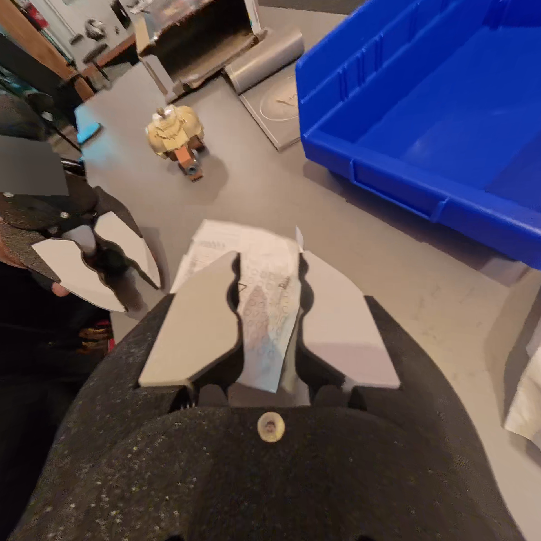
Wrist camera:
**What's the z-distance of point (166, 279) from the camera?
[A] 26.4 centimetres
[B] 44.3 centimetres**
[A]

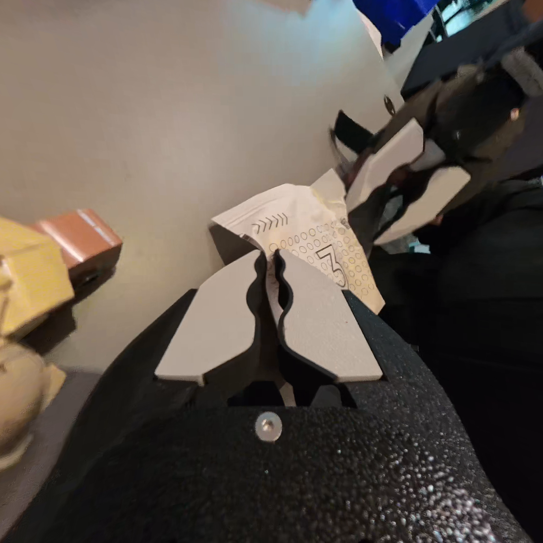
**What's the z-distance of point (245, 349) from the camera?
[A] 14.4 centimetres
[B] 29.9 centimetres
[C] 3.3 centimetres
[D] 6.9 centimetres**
[D]

